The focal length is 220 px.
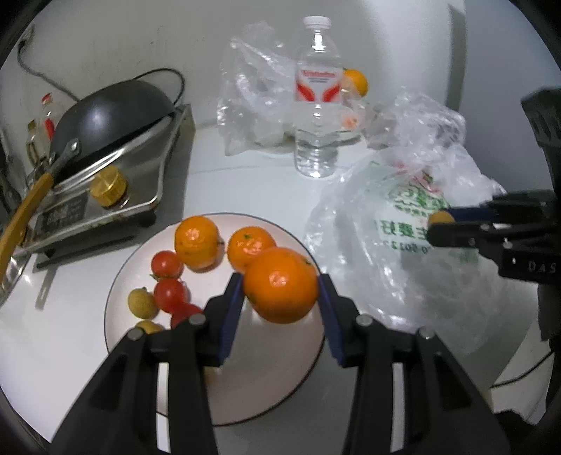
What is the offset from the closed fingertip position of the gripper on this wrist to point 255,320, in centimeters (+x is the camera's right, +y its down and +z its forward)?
(-1.8, 3.6, 1.9)

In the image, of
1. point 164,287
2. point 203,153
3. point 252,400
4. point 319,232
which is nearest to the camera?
point 252,400

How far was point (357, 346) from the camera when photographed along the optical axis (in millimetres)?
67

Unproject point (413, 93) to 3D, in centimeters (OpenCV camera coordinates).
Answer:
(20.5, -20.2, 23.3)

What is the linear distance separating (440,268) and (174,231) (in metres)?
0.272

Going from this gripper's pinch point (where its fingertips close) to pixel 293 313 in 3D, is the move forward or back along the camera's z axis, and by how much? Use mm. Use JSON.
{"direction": "back", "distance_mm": 29}

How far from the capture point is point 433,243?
129 mm

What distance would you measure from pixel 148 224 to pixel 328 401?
10.51 inches

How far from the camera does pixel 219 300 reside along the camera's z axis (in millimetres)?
92

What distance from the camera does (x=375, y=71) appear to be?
50.3cm

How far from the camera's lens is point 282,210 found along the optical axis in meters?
0.251

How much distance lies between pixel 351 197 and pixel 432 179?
18.0 cm

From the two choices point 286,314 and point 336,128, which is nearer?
point 286,314

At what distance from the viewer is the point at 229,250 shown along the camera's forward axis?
0.165 metres

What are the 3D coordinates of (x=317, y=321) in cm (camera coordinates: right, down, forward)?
(2.5, 6.2, 12.9)

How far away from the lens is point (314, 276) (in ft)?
0.374

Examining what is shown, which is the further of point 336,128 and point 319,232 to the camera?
point 336,128

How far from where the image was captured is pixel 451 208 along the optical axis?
0.135 meters

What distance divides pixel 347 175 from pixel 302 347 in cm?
18.4

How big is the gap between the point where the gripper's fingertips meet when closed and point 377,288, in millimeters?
83

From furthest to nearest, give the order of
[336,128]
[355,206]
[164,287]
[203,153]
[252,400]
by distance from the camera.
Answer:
1. [203,153]
2. [336,128]
3. [355,206]
4. [164,287]
5. [252,400]

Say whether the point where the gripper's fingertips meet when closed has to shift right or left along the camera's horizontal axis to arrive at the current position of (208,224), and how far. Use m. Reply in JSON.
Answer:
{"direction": "left", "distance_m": 0.057}

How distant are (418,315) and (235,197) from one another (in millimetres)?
245

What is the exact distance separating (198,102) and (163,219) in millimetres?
406

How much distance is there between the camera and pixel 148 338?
6.5cm

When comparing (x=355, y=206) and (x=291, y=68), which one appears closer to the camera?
(x=355, y=206)

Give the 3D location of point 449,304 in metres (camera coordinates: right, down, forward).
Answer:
(0.160, 0.074, 0.145)
